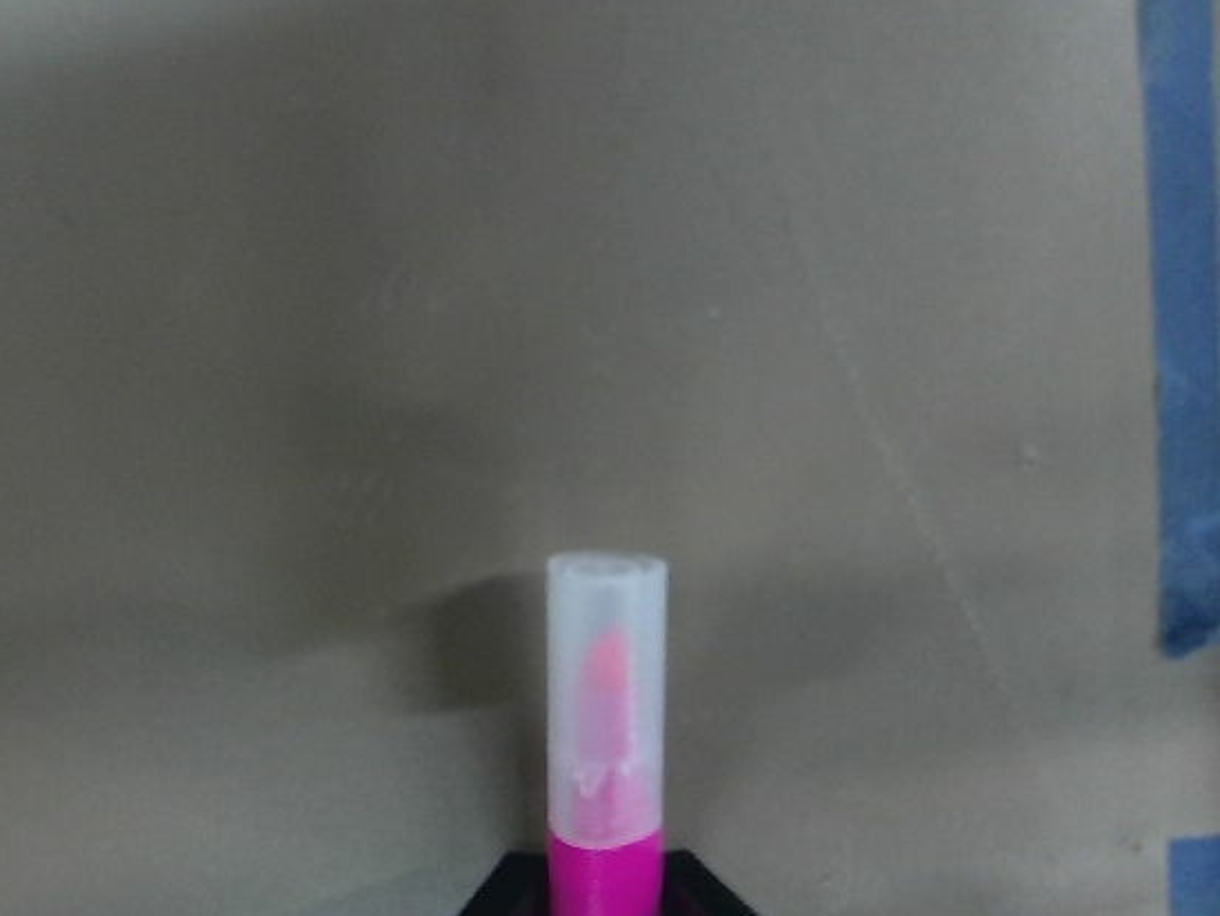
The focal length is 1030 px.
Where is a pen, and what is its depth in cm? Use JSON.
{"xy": [598, 850], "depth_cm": 13.6}
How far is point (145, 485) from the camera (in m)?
0.14
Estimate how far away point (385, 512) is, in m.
0.15
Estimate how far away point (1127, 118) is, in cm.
14.0
